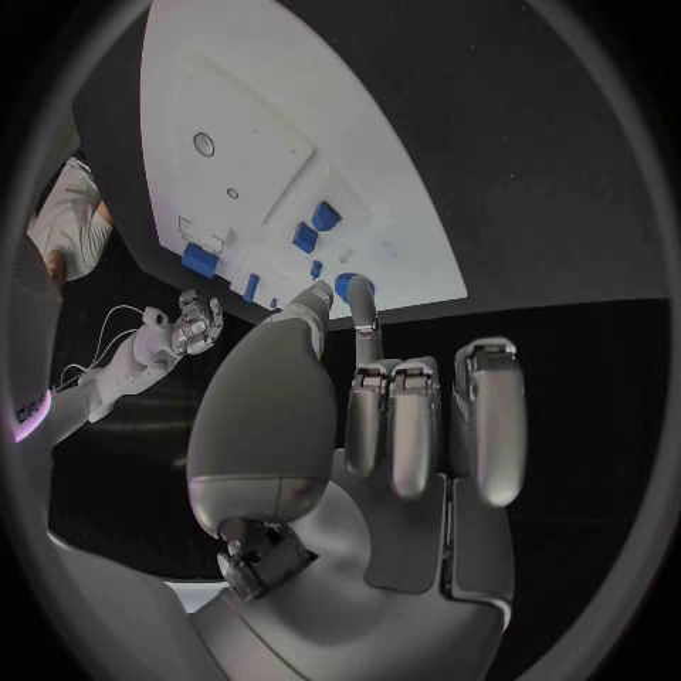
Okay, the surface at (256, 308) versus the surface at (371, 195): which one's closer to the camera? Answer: The surface at (371, 195).
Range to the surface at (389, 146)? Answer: 10.4 cm.
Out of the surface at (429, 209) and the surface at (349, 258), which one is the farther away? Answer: The surface at (349, 258).
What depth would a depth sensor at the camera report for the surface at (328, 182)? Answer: 13.2 cm.
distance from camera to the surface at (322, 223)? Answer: 14.7 cm.
